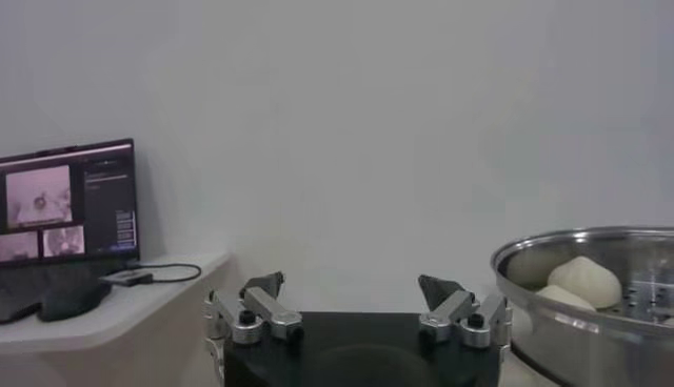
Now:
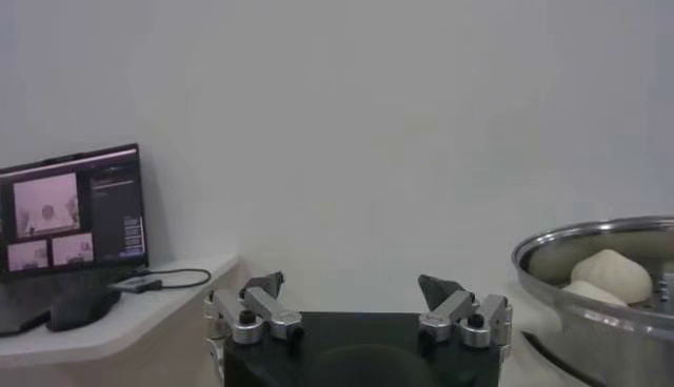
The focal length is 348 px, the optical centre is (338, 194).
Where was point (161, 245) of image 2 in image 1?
[153, 240]
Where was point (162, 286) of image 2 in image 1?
[153, 280]
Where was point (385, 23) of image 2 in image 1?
[380, 30]
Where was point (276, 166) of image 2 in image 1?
[269, 166]
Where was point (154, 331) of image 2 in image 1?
[143, 325]
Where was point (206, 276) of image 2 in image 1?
[197, 271]
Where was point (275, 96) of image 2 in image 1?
[270, 97]
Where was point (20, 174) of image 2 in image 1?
[12, 164]
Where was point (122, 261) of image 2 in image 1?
[113, 254]
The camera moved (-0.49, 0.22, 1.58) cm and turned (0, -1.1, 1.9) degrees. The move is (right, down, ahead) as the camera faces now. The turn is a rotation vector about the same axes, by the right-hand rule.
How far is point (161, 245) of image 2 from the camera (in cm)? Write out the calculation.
Same point in image 1: (153, 240)
Lens distortion: small
Without the rotation = (153, 240) rotated by (0, 1.1, -1.9) degrees = (163, 245)
Parallax in x = 163 − 161 = 2 px, too small to triangulate
Estimated depth ≈ 74.5 cm
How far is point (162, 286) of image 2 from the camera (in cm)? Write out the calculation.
Same point in image 1: (153, 280)
Lens distortion: small
Without the rotation = (153, 280) rotated by (0, 1.1, -1.9) degrees = (164, 285)
Parallax in x = 164 − 162 = 2 px, too small to triangulate
Estimated depth ≈ 54.9 cm
